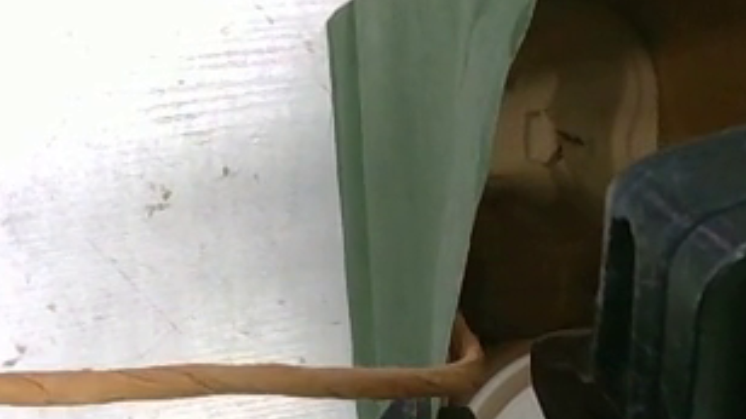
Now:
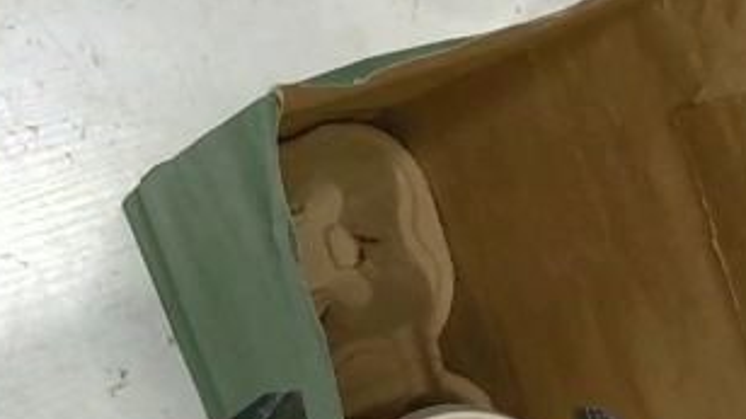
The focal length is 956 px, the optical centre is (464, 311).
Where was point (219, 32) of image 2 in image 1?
out of view
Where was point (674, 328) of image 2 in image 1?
out of view
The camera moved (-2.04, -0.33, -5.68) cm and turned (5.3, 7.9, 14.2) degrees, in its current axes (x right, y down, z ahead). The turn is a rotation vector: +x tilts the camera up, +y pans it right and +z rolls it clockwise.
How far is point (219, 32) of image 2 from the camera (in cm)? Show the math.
Match in image 1: out of view, so can't triangulate
Estimated depth: about 40.9 cm
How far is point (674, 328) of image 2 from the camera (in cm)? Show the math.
Match in image 1: out of view, so can't triangulate
Estimated depth: about 28.5 cm
